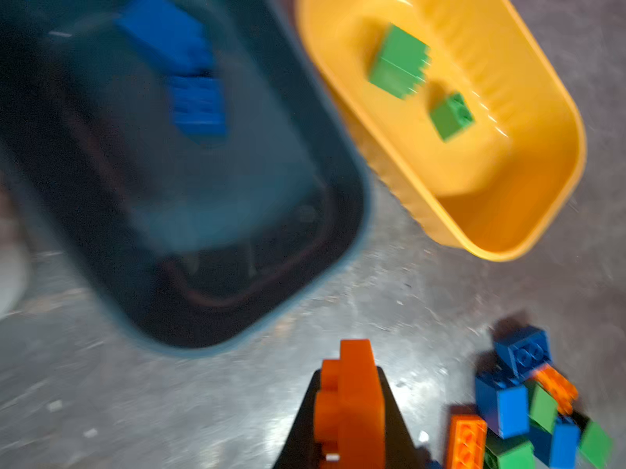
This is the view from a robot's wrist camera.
To find the small blue cube @ <500, 391> in a copy of this photo flipped top-to-bottom, should you look on the left or right? Answer in JSON. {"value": "right"}
Would a person facing the camera need to reach to their left to get the small blue cube @ <500, 391>? Answer in JSON. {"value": "yes"}
